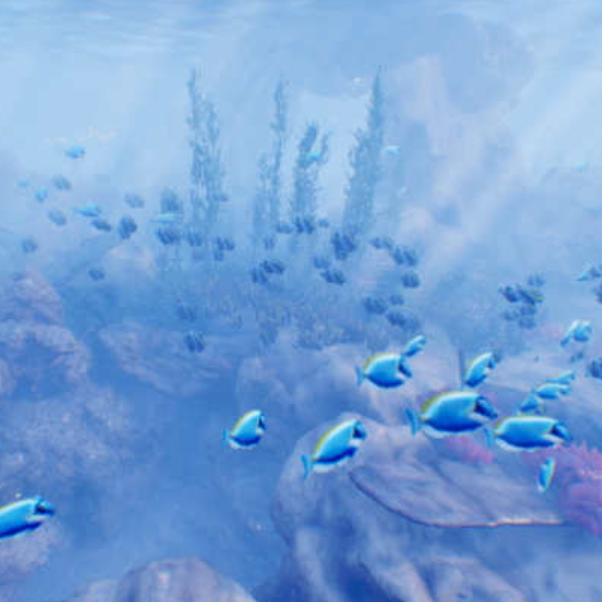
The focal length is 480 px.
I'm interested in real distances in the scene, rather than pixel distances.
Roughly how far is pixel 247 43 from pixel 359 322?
24.4 meters

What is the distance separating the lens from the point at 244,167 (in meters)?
39.6

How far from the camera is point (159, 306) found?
15763mm

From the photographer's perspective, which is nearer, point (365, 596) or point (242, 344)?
point (365, 596)

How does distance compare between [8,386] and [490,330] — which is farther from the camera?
[490,330]

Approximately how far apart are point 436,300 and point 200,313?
8766 millimetres

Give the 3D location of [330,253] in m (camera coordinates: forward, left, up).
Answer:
(19.11, -1.05, 1.92)

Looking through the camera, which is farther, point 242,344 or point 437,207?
point 437,207

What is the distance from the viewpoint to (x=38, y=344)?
11.7 meters

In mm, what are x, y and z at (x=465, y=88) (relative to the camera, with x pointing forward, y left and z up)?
(25747, -8388, 11139)

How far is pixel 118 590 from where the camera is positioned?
295 inches

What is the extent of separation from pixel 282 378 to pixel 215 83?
100 feet

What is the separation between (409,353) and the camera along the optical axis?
6.51m

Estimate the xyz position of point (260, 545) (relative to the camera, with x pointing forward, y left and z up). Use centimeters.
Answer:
(1296, 112, -630)

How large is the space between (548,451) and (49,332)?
37.9ft

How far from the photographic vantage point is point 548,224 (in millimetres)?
23568

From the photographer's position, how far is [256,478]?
1336cm

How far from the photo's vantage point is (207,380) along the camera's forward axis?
14.1 meters

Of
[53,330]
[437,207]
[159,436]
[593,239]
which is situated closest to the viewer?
[53,330]

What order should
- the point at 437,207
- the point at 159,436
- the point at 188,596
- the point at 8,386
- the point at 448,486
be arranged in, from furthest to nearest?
1. the point at 437,207
2. the point at 159,436
3. the point at 8,386
4. the point at 448,486
5. the point at 188,596

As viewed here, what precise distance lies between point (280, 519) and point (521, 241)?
1815cm

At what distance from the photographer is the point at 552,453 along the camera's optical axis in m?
10.2

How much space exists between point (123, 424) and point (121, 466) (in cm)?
116
